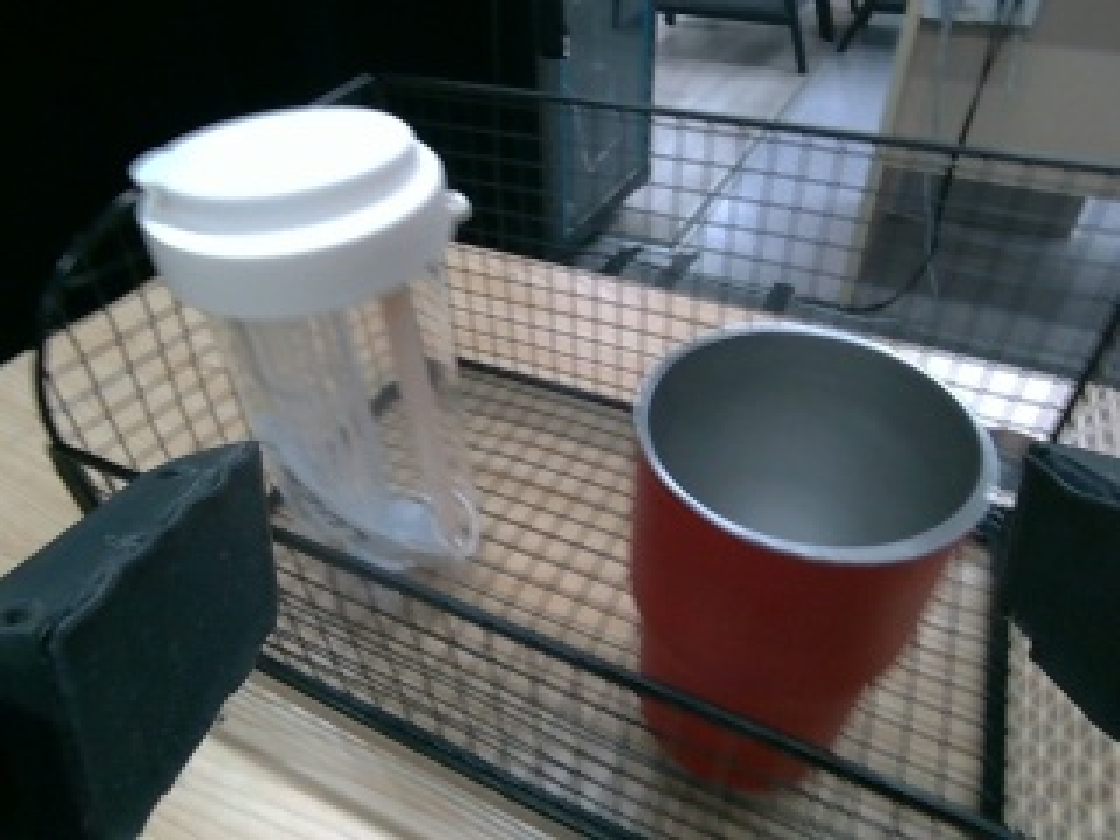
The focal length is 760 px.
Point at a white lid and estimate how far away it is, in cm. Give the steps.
Location: (299, 211)
Edges: (147, 243), (442, 180)
Span in pixels = √((442 - 147)² + (243 - 180)²) = 302 px
Real span ≈ 8.1 cm
Depth = focal length × real span / span in pixels = 760 × 8.1 / 302 = 20.4 cm
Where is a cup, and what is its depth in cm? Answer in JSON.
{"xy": [817, 460], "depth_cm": 23.8}
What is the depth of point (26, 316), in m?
1.085
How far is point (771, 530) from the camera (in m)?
0.252
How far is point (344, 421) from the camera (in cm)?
23.6
